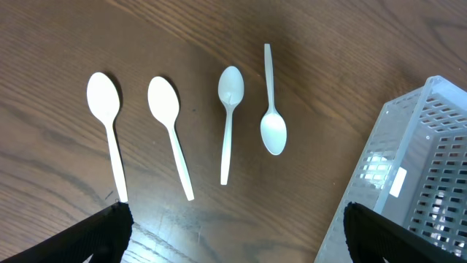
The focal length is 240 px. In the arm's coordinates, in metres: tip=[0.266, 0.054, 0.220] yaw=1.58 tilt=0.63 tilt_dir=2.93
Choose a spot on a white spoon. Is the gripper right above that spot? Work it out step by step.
White spoon: at (230, 81)
Spot straight below the gripper: (206, 182)
Gap right in the image: about 0.029 m
Gap up in the image: about 0.143 m
Image right, in the arm's axes = (cos(yaw), sin(yaw)) = (cos(1.58), sin(1.58)) = (-0.009, 1.000)
Image up, in the arm's axes = (-sin(yaw), cos(yaw)) = (-1.000, -0.009)
Move = gap right * image right + gap up * image up = 0.029 * (-0.009, 1.000) + 0.143 * (-1.000, -0.009) = (-0.143, 0.028) m
New position = tip + move = (0.266, 0.054) + (-0.143, 0.028) = (0.123, 0.082) m
Length of the move = sqrt((-0.143)^2 + 0.028^2) = 0.146 m
Lined up (within 0.02 m)? 0.146 >= 0.02, so no
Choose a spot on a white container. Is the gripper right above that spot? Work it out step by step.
White container: at (407, 183)
Spot straight below the gripper: (206, 182)
Gap right in the image: about 0.307 m
Gap up in the image: about -0.001 m
Image right, in the arm's axes = (cos(yaw), sin(yaw)) = (cos(1.58), sin(1.58)) = (-0.009, 1.000)
Image up, in the arm's axes = (-sin(yaw), cos(yaw)) = (-1.000, -0.009)
Move = gap right * image right + gap up * image up = 0.307 * (-0.009, 1.000) + (-0.001) * (-1.000, -0.009) = (-0.002, 0.307) m
New position = tip + move = (0.266, 0.054) + (-0.002, 0.307) = (0.264, 0.361) m
Length of the move = sqrt((-0.002)^2 + 0.307^2) = 0.307 m
Lined up (within 0.02 m)? 0.307 >= 0.02, so no
